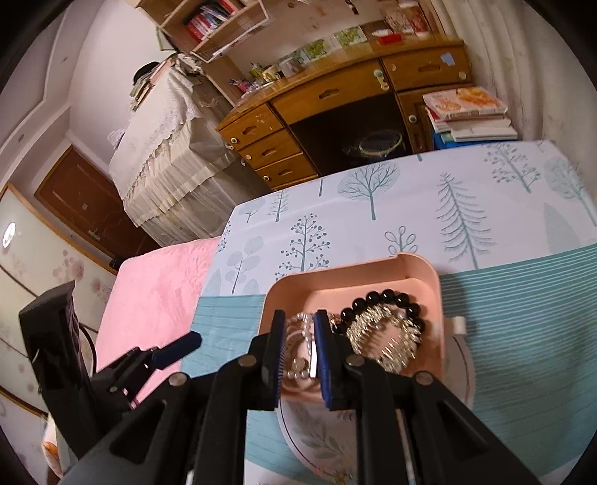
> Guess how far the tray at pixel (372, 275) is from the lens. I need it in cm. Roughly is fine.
Roughly 22 cm
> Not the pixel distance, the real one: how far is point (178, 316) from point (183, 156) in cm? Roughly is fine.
Roughly 89 cm
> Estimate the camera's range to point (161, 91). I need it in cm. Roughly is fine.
Roughly 87 cm
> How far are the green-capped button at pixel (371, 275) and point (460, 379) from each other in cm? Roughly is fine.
Not in frame
